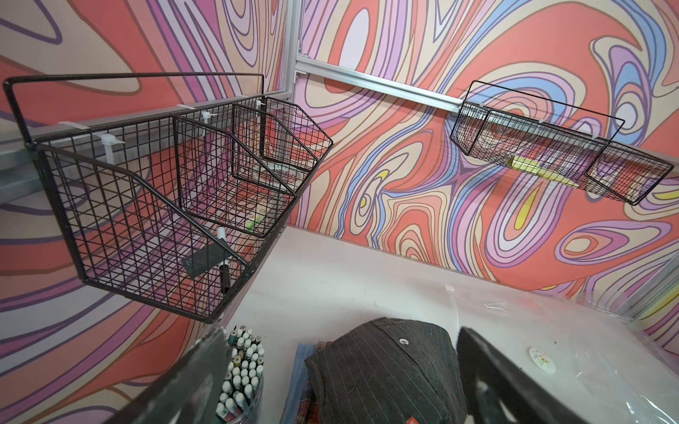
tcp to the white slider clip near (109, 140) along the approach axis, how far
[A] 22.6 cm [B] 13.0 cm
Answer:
B
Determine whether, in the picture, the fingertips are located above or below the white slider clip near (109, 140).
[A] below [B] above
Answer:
A
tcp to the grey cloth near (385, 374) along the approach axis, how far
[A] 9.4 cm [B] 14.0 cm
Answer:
A
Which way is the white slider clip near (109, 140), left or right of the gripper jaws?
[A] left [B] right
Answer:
A
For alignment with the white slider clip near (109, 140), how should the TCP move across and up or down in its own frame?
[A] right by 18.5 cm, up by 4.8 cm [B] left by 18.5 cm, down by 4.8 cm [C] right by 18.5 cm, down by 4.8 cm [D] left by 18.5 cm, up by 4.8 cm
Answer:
D
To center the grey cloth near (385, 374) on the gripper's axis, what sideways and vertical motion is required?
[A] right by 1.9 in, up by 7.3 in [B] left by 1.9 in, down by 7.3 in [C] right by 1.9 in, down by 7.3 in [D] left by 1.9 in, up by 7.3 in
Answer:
C
